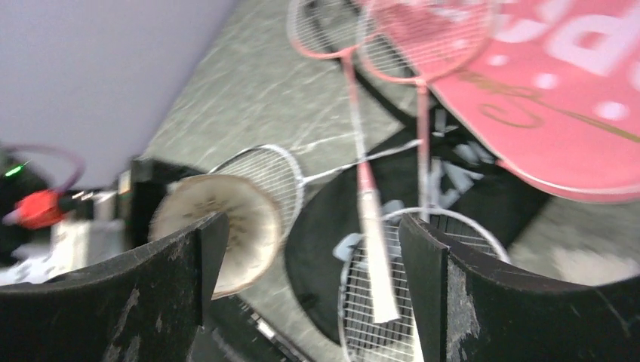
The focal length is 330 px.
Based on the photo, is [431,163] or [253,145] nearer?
[431,163]

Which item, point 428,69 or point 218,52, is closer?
point 428,69

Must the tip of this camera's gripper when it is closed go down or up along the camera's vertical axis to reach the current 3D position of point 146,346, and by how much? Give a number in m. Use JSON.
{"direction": "down", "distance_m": 0.024}

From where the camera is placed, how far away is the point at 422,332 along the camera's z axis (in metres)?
0.114

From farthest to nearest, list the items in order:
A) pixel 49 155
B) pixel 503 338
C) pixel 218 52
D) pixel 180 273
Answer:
pixel 218 52, pixel 49 155, pixel 180 273, pixel 503 338

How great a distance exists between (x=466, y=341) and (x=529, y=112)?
370mm

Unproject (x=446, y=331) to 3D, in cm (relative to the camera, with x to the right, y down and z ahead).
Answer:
(3.4, 4.2, 9.1)

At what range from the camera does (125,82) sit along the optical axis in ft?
2.169

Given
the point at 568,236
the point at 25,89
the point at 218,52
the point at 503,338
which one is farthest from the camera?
the point at 218,52

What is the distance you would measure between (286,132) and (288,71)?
13.2 centimetres

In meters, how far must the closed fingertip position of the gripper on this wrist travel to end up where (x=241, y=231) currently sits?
0.061

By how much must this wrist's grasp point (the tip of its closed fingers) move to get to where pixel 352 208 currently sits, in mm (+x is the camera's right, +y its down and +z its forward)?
(44, 22, 315)

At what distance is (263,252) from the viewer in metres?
0.191

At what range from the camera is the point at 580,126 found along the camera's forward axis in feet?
1.112

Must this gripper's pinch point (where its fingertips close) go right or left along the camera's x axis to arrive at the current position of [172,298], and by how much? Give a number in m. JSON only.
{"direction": "left", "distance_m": 0.040}

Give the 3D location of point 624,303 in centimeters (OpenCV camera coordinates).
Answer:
(3.7, 1.6, 4.1)

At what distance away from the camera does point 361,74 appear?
549mm

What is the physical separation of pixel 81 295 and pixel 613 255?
449 mm

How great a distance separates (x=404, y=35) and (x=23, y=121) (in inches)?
25.82

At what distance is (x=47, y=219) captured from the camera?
0.211 meters

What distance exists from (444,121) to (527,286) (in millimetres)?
415

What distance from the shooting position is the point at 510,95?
38.8cm

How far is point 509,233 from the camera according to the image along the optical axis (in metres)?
0.379

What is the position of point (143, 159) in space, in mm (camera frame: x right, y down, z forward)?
(-154, -17, 275)

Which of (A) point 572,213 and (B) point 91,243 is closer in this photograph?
(B) point 91,243

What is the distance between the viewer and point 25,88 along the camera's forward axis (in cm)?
54.5

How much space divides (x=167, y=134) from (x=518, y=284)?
761mm
